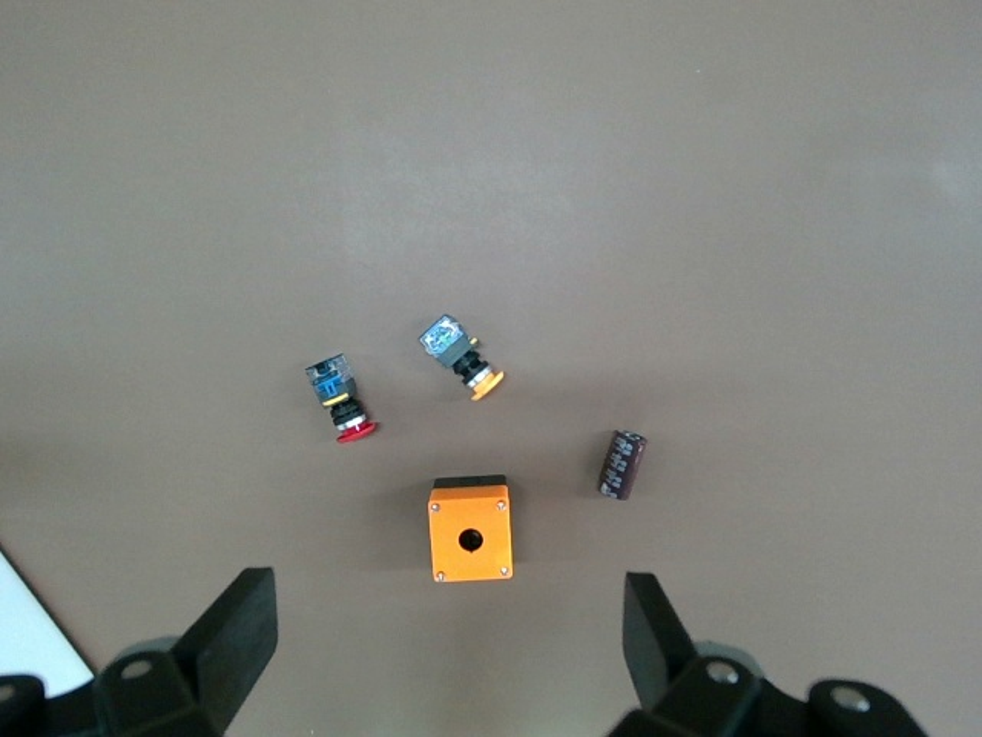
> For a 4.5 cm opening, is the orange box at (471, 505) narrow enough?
No.
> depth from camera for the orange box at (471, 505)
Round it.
About 0.53 m.
